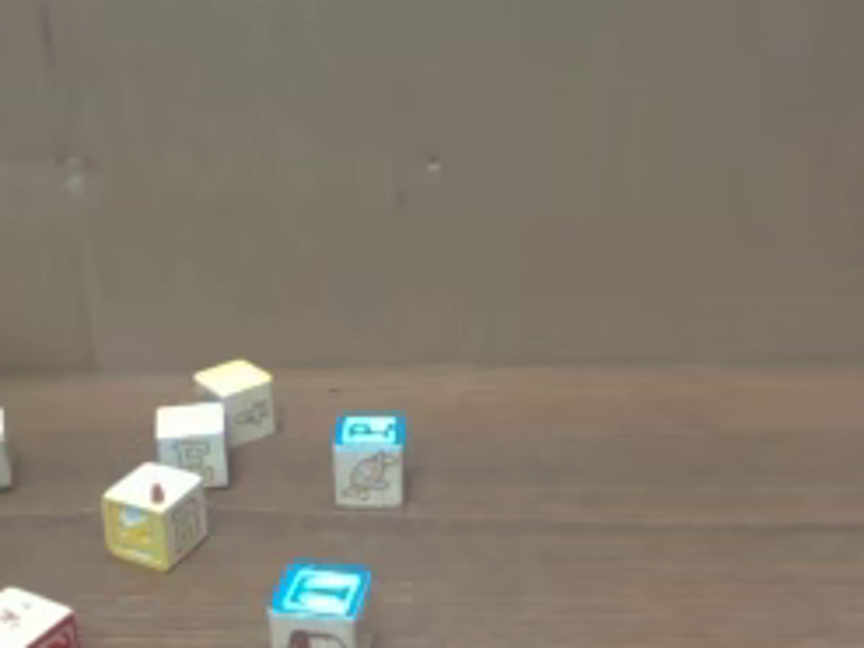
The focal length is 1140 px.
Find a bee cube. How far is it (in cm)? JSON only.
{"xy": [316, 611], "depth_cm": 38.4}
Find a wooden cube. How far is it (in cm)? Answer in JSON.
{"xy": [15, 639], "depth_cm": 37.8}
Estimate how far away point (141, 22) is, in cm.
57.4
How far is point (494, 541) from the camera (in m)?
0.472
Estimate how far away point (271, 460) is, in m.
0.547
